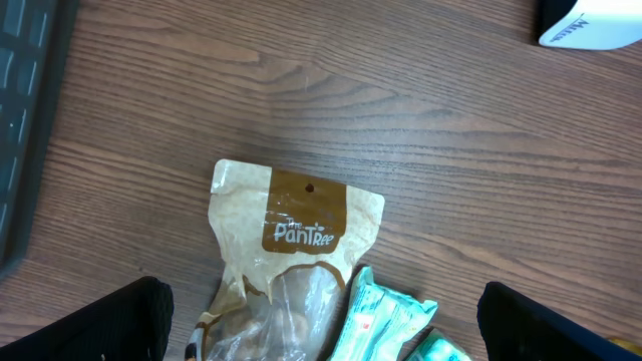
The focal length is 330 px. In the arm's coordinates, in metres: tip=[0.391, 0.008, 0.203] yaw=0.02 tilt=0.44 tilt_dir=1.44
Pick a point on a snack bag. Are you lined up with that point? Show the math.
Snack bag: pixel (295, 222)
Spot straight below the gripper: (305, 221)
Gap right in the picture ≈ -0.008 m
Gap up in the picture ≈ -0.001 m
Picture right, in the arm's axes = (cos(yaw), sin(yaw)) = (cos(0.02), sin(0.02)) = (1.000, 0.020)
Picture up, in the arm's axes = (-sin(yaw), cos(yaw)) = (-0.020, 1.000)
Move = gap right · picture right + gap up · picture up = -0.008 · (1.000, 0.020) + (-0.001) · (-0.020, 1.000) = (-0.008, -0.001) m
New position = tip + move = (0.391, 0.008) + (-0.008, -0.001) = (0.383, 0.007) m
Length of the move = √((-0.008)² + (-0.001)²) = 0.008 m
Lined up (within 0.02 m)? 0.008 < 0.02, so yes
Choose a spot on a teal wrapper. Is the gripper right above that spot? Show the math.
Teal wrapper: pixel (388, 316)
Spot straight below the gripper: (305, 221)
Gap right in the picture ≈ 0.072 m
Gap up in the picture ≈ -0.083 m
Picture right, in the arm's axes = (cos(yaw), sin(yaw)) = (cos(0.02), sin(0.02)) = (1.000, 0.020)
Picture up, in the arm's axes = (-sin(yaw), cos(yaw)) = (-0.020, 1.000)
Move = gap right · picture right + gap up · picture up = 0.072 · (1.000, 0.020) + (-0.083) · (-0.020, 1.000) = (0.074, -0.082) m
New position = tip + move = (0.391, 0.008) + (0.074, -0.082) = (0.465, -0.074) m
Length of the move = √(0.074² + (-0.082)²) = 0.110 m
Lined up (within 0.02 m)? 0.110 ≥ 0.02, so no
